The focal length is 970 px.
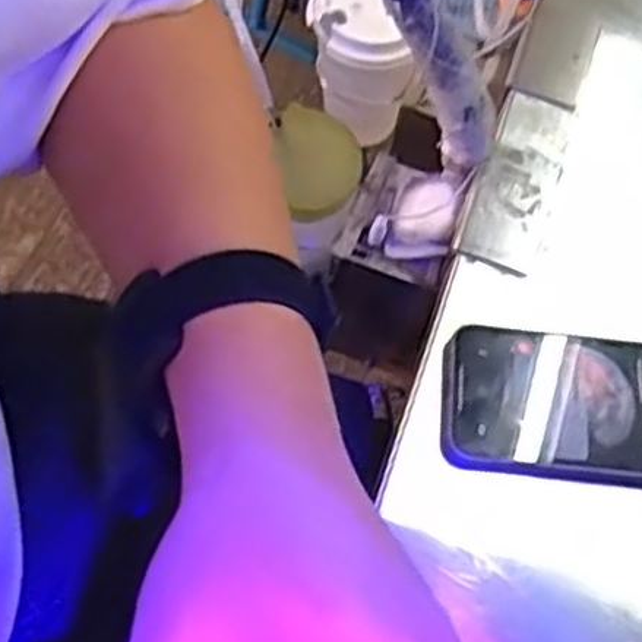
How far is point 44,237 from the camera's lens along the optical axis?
1.453 m

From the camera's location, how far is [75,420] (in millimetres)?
648

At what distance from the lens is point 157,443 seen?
0.363 m

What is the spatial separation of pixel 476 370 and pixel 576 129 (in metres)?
0.199

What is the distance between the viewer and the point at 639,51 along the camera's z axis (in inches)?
26.22

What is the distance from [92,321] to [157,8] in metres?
0.338

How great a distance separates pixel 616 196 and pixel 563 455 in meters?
0.188

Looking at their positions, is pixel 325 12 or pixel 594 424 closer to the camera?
pixel 594 424

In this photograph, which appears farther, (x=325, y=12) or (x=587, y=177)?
(x=325, y=12)

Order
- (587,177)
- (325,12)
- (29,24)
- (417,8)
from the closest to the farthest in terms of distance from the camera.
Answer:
(29,24), (417,8), (587,177), (325,12)

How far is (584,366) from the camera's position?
545 millimetres

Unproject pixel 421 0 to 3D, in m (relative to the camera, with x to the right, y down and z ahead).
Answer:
(0.055, -0.174, 0.513)

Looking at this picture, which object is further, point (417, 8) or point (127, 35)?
point (417, 8)

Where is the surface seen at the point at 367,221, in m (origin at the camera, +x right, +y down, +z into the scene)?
(0.031, -0.066, 0.634)

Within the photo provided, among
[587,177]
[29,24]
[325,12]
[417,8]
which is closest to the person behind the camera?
[29,24]

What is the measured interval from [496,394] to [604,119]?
22.8 cm

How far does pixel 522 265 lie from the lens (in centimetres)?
57.7

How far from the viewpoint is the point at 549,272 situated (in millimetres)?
586

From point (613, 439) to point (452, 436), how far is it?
0.089 meters

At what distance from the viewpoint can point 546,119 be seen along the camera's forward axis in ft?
2.072

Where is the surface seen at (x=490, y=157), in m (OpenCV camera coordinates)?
(0.109, -0.105, 0.609)

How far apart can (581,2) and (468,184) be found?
0.199m

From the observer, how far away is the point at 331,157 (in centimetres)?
62.6
